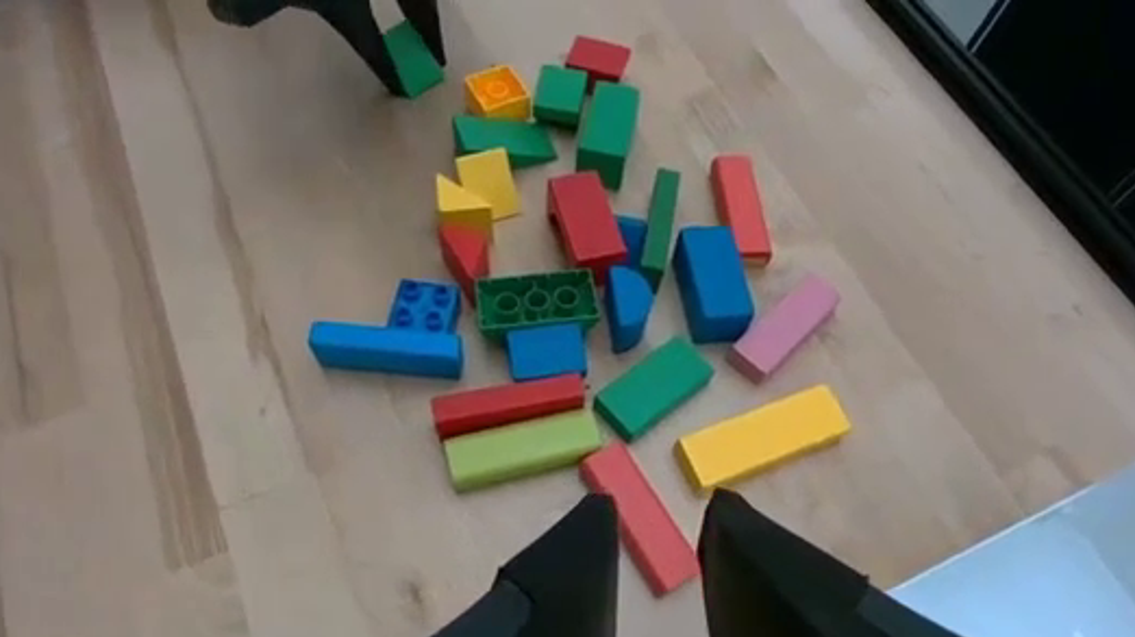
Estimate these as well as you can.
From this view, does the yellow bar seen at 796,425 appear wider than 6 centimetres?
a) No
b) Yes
a
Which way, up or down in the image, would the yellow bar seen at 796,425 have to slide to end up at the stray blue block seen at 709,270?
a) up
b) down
a
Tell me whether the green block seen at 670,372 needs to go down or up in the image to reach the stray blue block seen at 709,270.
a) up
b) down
a
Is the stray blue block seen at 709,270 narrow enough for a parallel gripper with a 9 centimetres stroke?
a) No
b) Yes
b
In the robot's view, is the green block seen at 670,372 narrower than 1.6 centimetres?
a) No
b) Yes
a
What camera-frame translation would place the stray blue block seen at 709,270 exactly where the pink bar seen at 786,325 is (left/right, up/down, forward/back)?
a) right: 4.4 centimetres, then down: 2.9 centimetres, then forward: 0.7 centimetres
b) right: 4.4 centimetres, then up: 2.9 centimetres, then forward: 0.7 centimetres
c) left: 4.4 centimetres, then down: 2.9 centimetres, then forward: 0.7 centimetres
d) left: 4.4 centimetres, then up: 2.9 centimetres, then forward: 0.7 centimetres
a
